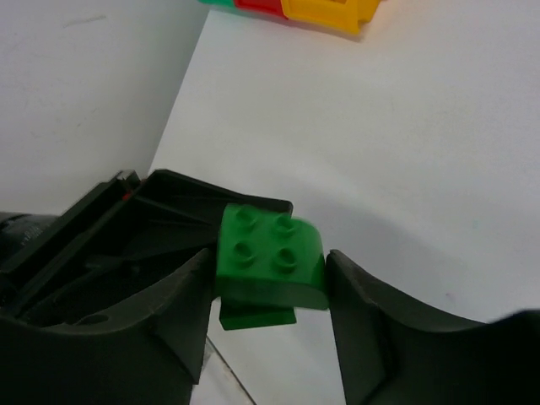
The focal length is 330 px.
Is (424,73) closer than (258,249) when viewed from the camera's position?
No

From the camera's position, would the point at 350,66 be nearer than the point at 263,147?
Yes

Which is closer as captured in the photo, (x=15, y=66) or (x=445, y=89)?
(x=445, y=89)

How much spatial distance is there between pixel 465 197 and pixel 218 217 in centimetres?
23.7

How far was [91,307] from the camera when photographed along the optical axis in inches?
5.24

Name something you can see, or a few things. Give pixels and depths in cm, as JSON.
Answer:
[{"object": "green brick", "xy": [270, 253], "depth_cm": 12.8}]

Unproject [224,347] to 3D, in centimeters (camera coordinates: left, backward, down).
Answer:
(7.1, -47.4, 20.4)

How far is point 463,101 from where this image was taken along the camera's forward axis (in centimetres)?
30.6

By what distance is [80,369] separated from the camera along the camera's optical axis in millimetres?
50

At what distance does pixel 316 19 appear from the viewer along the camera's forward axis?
1.287ft

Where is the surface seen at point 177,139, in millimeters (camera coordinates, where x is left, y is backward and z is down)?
(180, -618, -121)

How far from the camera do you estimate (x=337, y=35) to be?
0.409 m

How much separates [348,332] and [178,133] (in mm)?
577

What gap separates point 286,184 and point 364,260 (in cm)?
14.3

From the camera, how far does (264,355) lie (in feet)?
1.392

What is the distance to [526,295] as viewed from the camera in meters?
0.260

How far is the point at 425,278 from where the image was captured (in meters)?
0.310

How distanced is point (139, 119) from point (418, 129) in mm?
586
